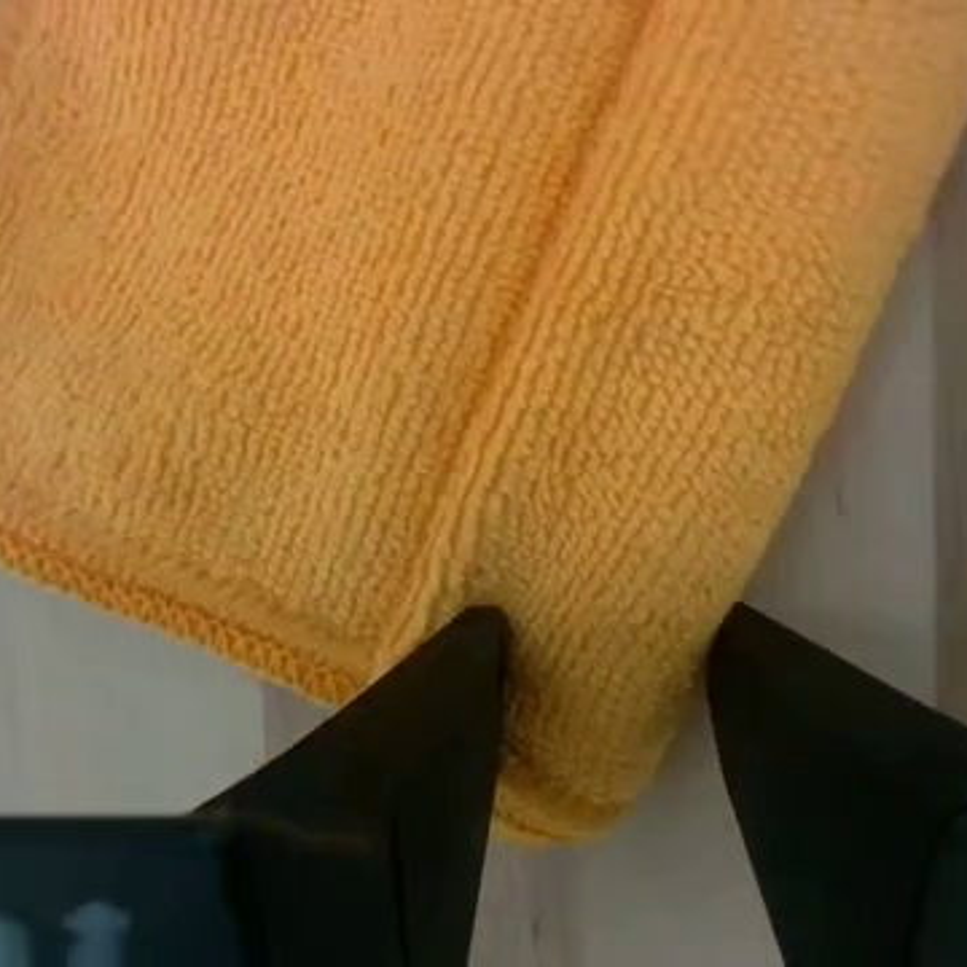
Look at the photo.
Projected onto the approach axis, the distance from the fingertips to the yellow towel @ (x=355, y=296) comes to 0.018 metres.
Centering the claw on the yellow towel @ (x=355, y=296) means moving it 0.031 metres to the left and 0.041 metres up.
